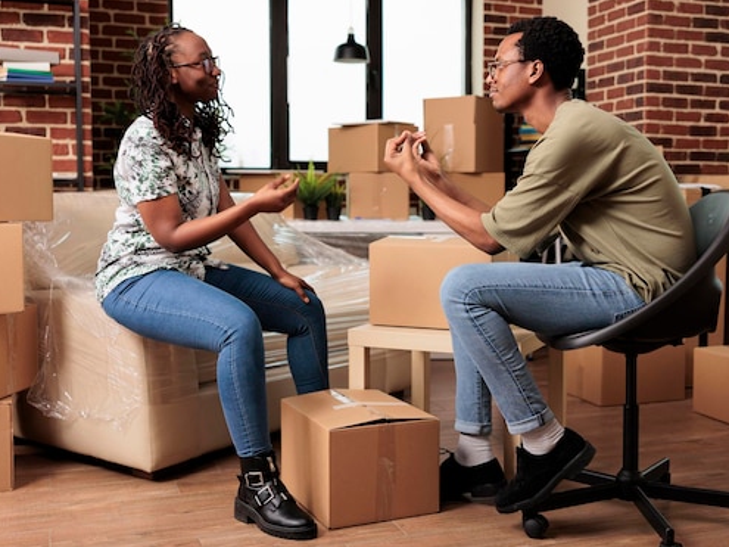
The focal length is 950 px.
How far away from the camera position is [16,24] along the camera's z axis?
13.0ft

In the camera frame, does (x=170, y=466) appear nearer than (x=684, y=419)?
Yes

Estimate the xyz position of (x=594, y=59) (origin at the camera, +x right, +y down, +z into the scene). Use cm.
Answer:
(117, -108, 479)

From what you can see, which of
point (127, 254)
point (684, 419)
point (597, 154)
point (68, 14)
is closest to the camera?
point (597, 154)

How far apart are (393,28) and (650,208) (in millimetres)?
3903

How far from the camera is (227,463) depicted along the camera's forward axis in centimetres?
274

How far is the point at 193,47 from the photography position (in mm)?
2393

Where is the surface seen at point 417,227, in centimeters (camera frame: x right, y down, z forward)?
(26, -22, 457)

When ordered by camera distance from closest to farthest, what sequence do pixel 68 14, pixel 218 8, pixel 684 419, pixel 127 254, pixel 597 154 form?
pixel 597 154
pixel 127 254
pixel 684 419
pixel 68 14
pixel 218 8

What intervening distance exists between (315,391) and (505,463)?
0.53 m

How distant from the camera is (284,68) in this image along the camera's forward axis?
18.0 feet

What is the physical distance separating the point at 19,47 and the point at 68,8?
0.26 metres

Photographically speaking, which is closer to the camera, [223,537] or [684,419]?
[223,537]

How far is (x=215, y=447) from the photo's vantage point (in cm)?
276

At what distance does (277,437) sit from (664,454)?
3.91 feet

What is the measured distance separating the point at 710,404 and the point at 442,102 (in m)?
2.01

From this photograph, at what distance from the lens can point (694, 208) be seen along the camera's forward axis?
2.23 metres

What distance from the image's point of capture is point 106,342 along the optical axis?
8.37 feet

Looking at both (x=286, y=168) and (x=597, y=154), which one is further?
(x=286, y=168)

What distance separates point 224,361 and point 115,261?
1.44 feet

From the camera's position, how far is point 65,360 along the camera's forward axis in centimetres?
265

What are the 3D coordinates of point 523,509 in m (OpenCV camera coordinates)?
(0.35, 0.52, 2.11)

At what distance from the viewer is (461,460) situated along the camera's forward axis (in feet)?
7.81
